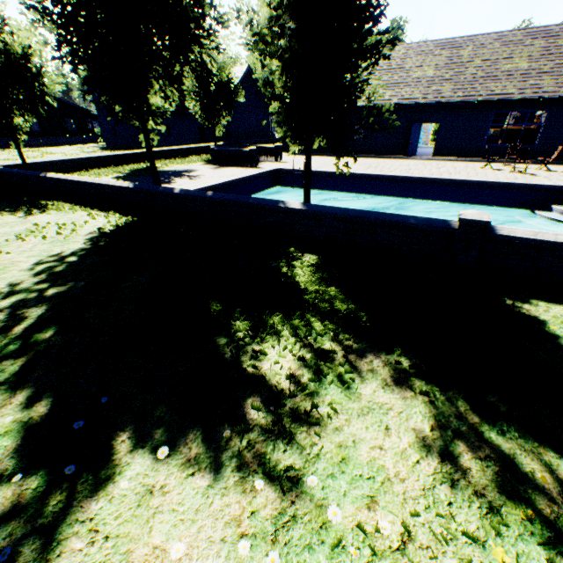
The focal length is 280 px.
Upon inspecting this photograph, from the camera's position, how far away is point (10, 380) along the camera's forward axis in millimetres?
3010

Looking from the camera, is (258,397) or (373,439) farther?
(258,397)

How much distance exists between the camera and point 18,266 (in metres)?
5.47

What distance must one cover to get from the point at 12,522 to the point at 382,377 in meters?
3.14

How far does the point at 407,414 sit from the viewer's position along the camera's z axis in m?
2.59

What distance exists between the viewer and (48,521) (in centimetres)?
193

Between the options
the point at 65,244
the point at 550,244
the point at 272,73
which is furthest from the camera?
the point at 65,244

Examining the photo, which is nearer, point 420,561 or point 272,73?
point 420,561

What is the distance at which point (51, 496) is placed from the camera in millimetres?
2057

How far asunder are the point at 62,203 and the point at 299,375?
11.0m

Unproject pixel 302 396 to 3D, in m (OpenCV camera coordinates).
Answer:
(0.20, 1.13, 2.78)

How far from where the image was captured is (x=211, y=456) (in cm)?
229

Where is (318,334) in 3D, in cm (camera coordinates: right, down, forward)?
(46, 67, 356)

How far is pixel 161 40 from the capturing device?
7285mm

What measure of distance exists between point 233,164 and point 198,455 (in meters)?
18.6

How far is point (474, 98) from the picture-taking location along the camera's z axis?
18453mm

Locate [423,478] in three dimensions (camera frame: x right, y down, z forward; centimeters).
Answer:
(107, 149, 212)

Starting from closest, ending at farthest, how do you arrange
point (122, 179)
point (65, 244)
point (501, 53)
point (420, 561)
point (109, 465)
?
point (420, 561)
point (109, 465)
point (65, 244)
point (122, 179)
point (501, 53)

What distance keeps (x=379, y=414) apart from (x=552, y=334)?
8.90ft

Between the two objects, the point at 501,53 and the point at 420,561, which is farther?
the point at 501,53

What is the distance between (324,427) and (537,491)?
5.11 feet

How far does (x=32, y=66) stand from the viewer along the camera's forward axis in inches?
476

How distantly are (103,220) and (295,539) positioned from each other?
8.85 m
